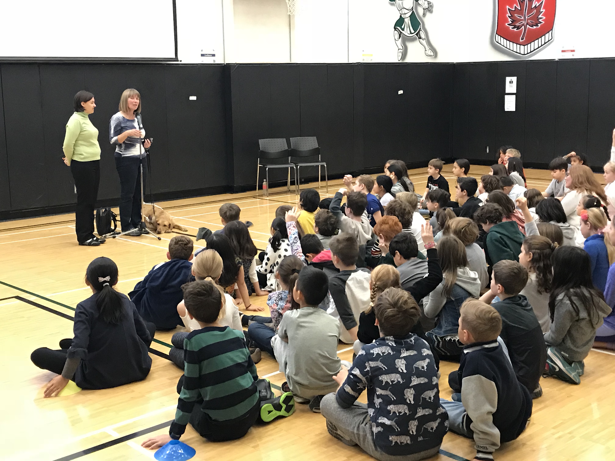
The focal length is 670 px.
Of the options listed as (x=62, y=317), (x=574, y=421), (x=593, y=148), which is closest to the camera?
(x=574, y=421)

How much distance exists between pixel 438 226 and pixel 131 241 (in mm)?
4188

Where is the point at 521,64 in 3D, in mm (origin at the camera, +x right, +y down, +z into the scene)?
(4603, -3573, 14414)

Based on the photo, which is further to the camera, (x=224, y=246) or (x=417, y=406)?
(x=224, y=246)

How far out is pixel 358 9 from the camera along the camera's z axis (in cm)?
1353

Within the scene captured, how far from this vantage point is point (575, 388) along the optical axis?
3.92 metres

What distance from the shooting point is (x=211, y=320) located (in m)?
3.29

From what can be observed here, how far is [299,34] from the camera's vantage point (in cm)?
1261

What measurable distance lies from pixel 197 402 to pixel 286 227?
2.28 meters

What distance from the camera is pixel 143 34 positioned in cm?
1041

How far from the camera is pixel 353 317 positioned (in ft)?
13.8

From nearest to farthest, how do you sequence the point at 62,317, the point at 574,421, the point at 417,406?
the point at 417,406, the point at 574,421, the point at 62,317

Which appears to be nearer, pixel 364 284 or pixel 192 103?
pixel 364 284

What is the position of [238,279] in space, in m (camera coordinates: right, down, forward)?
(-0.53, 0.38, 5.18)

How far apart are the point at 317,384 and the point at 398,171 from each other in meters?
4.27

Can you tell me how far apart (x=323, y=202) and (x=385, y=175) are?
1.18 m

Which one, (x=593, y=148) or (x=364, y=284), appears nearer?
(x=364, y=284)

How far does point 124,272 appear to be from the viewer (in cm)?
664

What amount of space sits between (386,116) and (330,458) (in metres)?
11.7

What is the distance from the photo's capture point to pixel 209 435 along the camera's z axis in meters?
3.30

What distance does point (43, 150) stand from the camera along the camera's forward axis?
9562 mm

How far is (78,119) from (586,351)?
19.5 ft

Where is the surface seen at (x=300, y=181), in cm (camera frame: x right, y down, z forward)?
(-13, -92, 1264)
